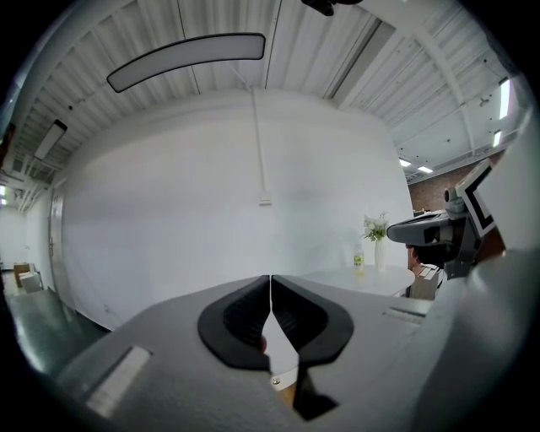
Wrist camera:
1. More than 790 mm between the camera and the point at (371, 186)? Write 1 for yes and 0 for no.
1
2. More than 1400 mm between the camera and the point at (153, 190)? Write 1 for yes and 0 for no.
0
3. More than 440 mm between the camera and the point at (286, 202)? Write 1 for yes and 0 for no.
1
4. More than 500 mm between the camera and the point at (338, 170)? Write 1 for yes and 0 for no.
1
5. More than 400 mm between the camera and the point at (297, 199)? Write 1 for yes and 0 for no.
1
